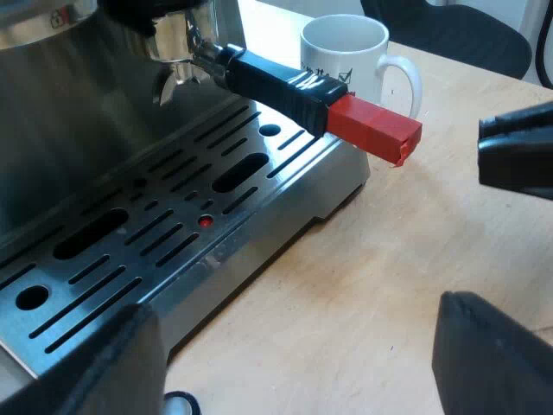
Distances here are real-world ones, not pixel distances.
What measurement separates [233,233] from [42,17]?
0.184 metres

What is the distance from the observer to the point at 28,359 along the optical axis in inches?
11.25

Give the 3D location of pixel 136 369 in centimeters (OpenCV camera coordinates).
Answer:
(-2.8, 2.9, 10.2)

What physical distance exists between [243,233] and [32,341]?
5.58 inches

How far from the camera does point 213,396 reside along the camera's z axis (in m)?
0.330

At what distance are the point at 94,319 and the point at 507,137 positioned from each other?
24.0cm

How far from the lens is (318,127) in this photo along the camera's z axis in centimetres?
28.2

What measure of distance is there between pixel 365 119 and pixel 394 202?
0.664 ft

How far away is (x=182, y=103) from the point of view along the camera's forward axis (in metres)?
0.430

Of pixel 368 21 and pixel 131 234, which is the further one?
pixel 368 21

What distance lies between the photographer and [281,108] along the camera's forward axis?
0.295 m

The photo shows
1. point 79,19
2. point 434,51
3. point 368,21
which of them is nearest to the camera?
point 79,19

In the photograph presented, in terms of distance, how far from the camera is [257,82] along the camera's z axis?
0.301m

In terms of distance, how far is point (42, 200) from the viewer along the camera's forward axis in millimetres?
362

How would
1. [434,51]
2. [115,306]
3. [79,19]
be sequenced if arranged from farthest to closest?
[434,51]
[115,306]
[79,19]

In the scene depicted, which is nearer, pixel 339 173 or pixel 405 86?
pixel 339 173

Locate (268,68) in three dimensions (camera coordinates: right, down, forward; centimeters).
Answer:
(-0.9, -8.7, 29.9)

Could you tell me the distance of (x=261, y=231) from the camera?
36.7 centimetres

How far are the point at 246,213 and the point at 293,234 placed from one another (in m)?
0.046

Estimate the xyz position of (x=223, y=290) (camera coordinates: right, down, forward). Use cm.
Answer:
(-4.0, 4.7, 35.0)

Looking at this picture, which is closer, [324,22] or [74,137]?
[74,137]

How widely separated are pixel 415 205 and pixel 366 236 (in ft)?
0.193

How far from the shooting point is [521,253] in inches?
16.23
